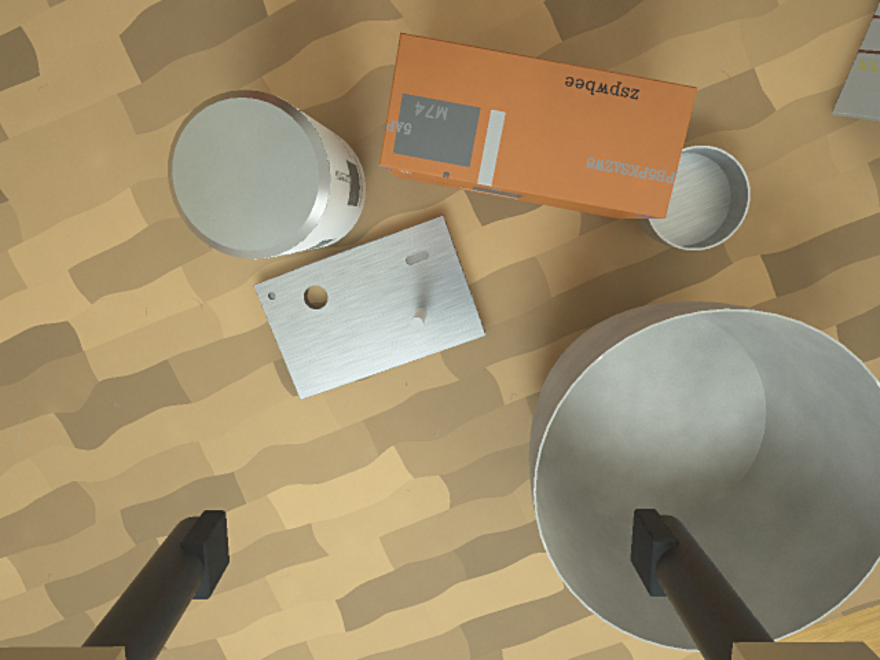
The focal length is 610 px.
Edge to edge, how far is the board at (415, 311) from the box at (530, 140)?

~17 millimetres

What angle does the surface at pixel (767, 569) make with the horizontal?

~84 deg

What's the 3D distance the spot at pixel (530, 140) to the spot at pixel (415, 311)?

~134 millimetres

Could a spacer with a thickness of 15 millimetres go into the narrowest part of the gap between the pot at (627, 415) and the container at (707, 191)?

Yes

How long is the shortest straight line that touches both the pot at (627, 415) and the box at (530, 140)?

~43 millimetres

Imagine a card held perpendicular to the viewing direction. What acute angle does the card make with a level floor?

~10 deg

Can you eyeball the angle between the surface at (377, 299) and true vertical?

~90 deg

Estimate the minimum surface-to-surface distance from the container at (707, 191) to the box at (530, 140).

~5 millimetres

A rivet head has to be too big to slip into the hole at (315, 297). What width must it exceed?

~15 millimetres

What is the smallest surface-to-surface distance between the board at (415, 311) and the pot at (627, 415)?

~45 millimetres

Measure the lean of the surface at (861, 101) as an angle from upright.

~52 deg

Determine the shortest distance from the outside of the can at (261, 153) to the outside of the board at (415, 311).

~7 millimetres

